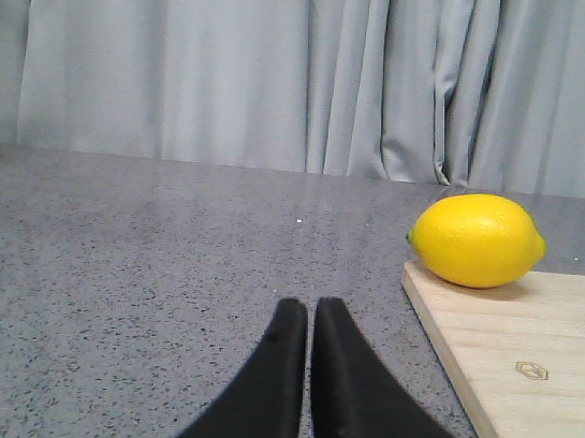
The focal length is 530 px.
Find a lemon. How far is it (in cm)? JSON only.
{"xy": [477, 239], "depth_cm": 35.4}
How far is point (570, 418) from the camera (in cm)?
25.5
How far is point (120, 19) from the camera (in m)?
0.65
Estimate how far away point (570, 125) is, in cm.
77.5
